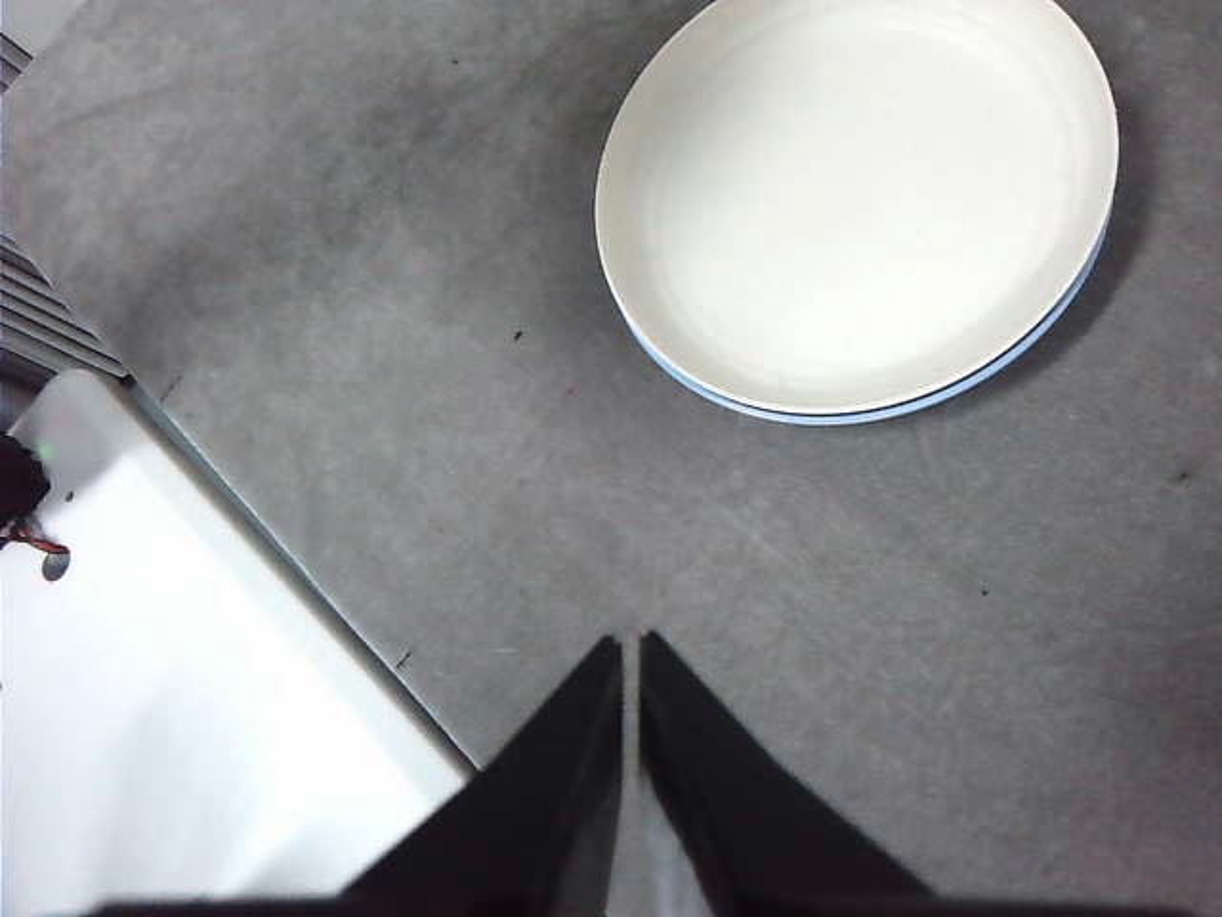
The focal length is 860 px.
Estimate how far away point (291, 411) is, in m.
0.44
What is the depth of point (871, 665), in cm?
31.4
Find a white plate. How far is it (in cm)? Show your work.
Position in the image: (854, 191)
Opposite edges: (596, 210), (1108, 210)
Span in pixels = 1108 − 596 = 512 px
Actual span ≈ 19.8 cm
Distance from the camera = focal length × actual span / span in pixels = 860 × 19.8 / 512 = 33.3 cm
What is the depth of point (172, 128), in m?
0.55
